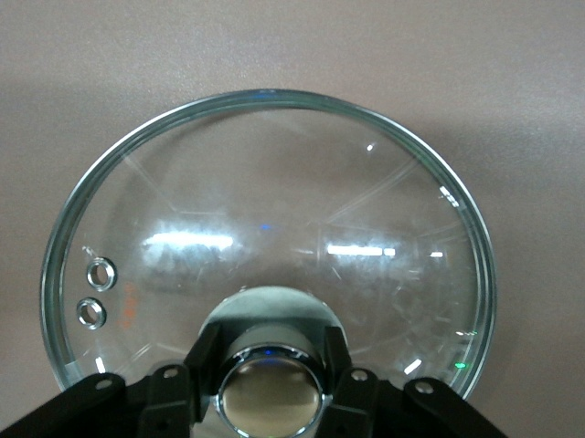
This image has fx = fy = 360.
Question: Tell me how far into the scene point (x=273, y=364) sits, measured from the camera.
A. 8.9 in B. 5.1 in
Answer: B. 5.1 in

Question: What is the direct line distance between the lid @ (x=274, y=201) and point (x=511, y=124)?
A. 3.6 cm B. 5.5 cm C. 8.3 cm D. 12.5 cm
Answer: D. 12.5 cm

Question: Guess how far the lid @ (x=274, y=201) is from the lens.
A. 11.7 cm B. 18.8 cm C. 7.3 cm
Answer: B. 18.8 cm

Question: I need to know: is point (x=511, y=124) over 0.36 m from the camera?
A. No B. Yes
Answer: A. No

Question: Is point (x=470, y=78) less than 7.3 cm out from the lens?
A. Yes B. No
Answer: B. No

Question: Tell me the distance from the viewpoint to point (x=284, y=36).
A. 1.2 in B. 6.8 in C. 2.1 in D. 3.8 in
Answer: B. 6.8 in

